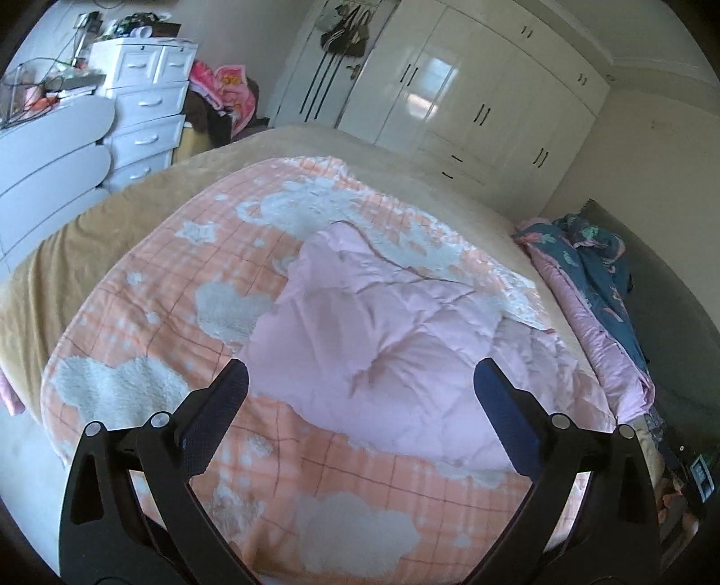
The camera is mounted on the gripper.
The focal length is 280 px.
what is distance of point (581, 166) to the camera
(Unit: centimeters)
201.5cm
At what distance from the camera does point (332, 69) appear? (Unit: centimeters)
237.6cm
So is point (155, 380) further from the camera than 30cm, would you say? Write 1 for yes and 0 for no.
0
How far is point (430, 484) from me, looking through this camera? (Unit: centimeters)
24.5cm
